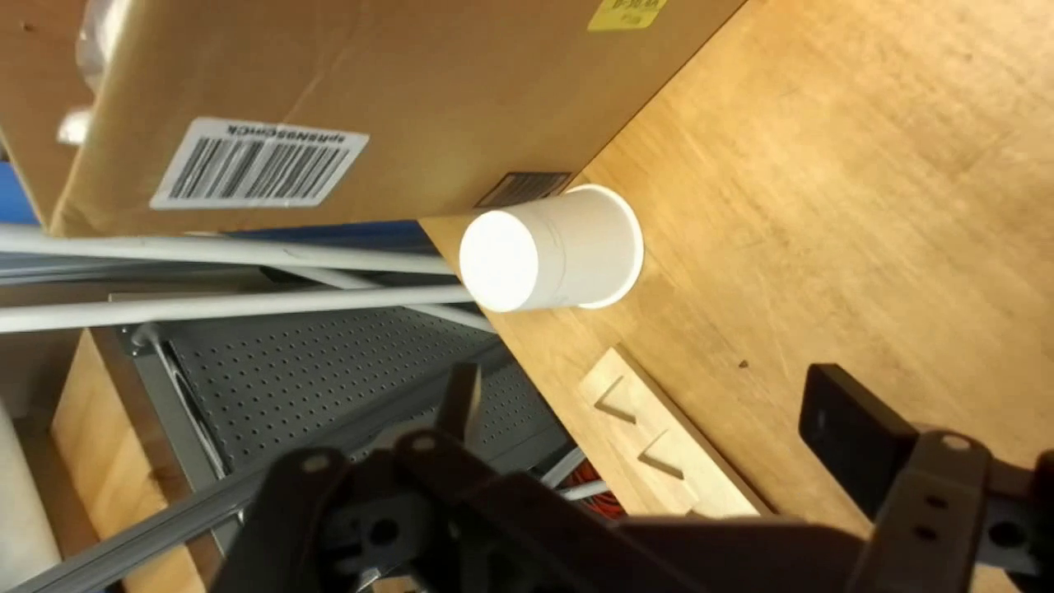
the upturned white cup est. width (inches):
2.8
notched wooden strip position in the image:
(671, 441)
